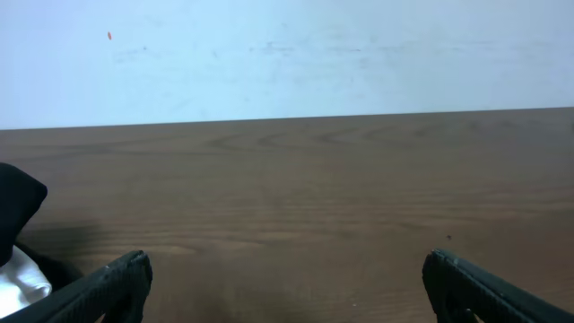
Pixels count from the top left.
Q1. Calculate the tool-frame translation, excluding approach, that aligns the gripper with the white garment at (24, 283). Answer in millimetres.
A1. It's 176 mm left and 86 mm down.

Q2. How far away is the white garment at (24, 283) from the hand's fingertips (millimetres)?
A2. Close to 207 mm.

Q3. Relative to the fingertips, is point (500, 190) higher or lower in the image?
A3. Point (500, 190) is higher in the image.

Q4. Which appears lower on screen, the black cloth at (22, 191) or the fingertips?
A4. The fingertips are lower in the 2D image.

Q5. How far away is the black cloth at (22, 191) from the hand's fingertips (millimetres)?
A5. Close to 230 mm.

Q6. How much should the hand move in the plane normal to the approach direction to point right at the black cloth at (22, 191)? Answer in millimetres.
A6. Go 197 mm left and 41 mm down.

